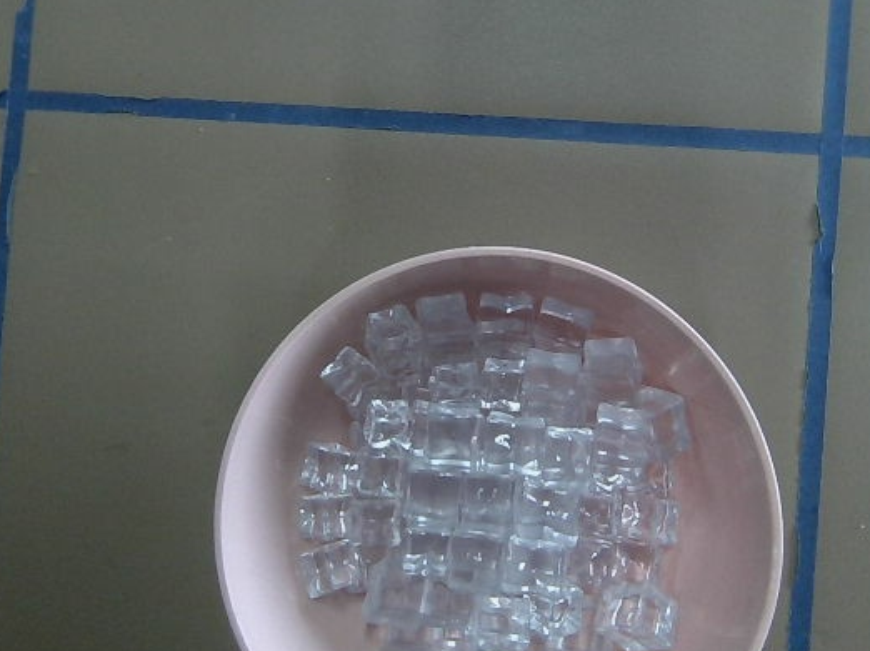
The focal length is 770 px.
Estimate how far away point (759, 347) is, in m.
0.365
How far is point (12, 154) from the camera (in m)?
0.396
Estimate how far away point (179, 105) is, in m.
0.390
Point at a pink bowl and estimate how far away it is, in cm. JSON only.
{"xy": [722, 581], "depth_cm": 29.9}
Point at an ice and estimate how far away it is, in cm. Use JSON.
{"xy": [329, 568], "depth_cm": 32.8}
